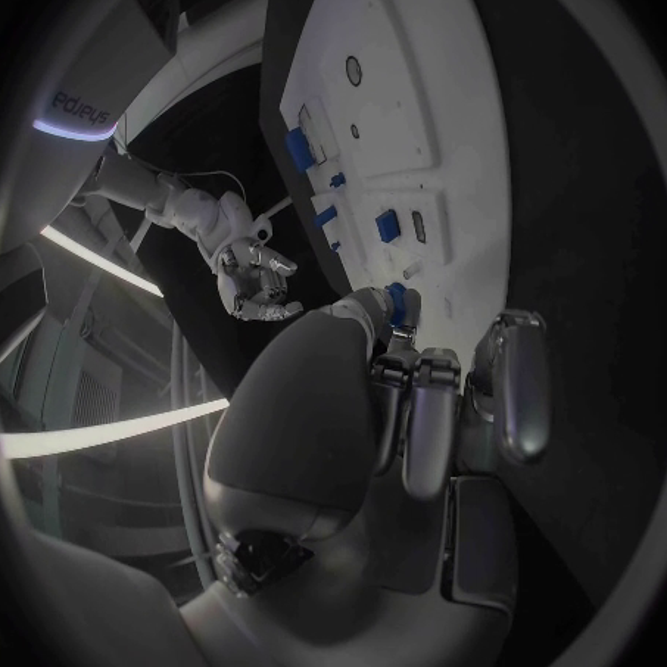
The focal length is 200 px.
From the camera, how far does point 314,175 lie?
33.5 cm

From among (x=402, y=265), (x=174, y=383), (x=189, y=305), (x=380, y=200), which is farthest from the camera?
(x=174, y=383)

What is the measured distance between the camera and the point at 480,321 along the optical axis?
142mm

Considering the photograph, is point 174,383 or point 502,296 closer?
point 502,296

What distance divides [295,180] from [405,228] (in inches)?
17.93

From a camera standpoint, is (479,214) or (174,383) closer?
(479,214)

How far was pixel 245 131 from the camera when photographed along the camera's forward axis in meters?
0.857

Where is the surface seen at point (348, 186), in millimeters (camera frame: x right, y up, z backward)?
(19, 161, -244)

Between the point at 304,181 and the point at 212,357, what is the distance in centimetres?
136.1

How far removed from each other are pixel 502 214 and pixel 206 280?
1.552m

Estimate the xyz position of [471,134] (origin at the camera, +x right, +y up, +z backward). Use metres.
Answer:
(0.076, 0.090, -0.073)

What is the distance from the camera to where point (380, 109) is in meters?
0.112

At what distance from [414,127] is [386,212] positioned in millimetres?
81

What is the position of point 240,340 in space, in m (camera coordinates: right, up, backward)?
(-0.669, -0.043, -1.359)

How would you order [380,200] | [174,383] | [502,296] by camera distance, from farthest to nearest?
1. [174,383]
2. [380,200]
3. [502,296]

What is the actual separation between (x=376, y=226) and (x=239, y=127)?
1.226 meters

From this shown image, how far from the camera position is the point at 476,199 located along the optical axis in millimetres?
95

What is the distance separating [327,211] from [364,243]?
0.071 m

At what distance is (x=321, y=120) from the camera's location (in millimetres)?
192

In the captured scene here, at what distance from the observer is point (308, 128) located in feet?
0.698

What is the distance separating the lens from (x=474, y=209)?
0.100m

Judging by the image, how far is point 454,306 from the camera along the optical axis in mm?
169

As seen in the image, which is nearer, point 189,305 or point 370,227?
point 370,227
